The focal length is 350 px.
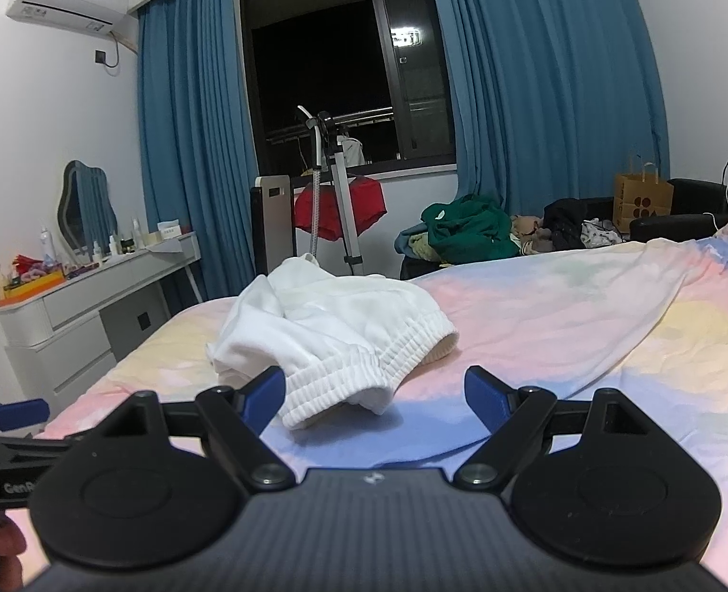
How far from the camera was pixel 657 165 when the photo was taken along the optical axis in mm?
1501

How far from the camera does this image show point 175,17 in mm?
1521

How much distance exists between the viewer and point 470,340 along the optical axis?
0.491 metres

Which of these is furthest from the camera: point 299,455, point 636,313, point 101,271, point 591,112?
point 591,112

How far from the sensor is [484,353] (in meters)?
0.454

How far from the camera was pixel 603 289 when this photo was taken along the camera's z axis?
0.544 m

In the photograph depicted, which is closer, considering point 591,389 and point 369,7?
point 591,389

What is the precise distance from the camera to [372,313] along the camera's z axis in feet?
1.519

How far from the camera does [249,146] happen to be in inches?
72.17

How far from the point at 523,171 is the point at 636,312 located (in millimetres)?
1439

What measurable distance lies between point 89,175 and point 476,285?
2010 millimetres

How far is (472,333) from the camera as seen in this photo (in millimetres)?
508

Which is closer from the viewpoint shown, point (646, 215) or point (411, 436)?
point (411, 436)

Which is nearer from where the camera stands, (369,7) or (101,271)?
(101,271)

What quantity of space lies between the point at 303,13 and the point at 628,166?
221.4 cm

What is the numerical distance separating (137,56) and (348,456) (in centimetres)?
274.7

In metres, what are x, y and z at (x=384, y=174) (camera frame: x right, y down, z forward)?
(0.106, -0.655, 1.841)

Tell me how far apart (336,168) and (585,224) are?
3.762 ft

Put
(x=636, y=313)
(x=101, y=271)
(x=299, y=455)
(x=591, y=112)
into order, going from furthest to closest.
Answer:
1. (x=591, y=112)
2. (x=101, y=271)
3. (x=636, y=313)
4. (x=299, y=455)

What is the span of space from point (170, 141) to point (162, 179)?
9.67 inches

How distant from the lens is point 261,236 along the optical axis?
3.880 ft

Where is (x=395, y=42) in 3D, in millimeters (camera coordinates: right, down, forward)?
(173, -1475, 1675)

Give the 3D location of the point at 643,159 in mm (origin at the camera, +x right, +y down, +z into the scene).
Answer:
(1664, -811, 1506)
